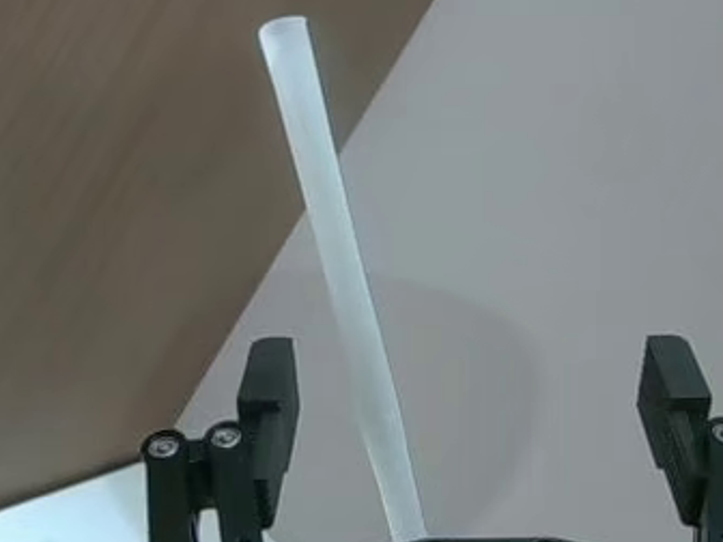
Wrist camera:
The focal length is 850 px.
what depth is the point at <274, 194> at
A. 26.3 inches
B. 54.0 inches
A
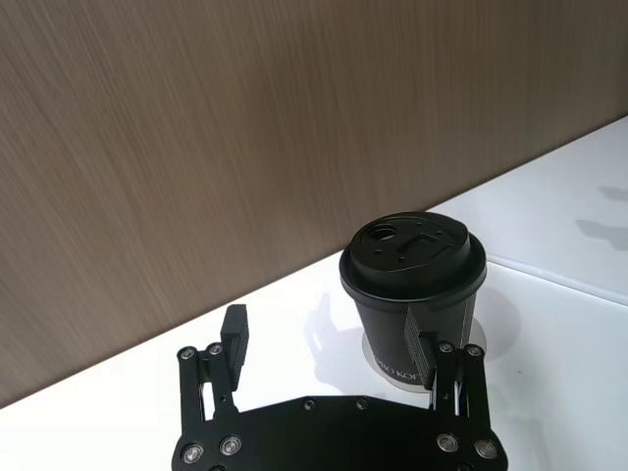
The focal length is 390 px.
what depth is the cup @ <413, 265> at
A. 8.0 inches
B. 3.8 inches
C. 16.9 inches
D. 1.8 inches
A
